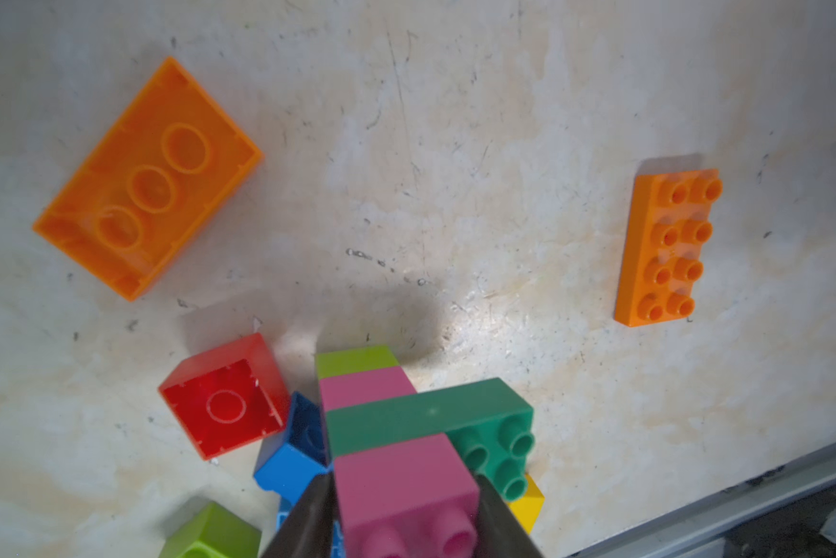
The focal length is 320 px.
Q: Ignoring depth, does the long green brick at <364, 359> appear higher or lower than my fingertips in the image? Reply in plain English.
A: The long green brick at <364, 359> is higher in the image.
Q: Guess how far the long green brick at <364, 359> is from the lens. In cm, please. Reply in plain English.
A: In camera coordinates, the long green brick at <364, 359> has a depth of 12.7 cm.
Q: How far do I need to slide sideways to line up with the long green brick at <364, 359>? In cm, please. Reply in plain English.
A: I need to move sideways to line up with the long green brick at <364, 359>, and the move is 1.0 cm to the left.
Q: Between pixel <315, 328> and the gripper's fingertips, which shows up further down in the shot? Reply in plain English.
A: In the shot, the gripper's fingertips appear further down.
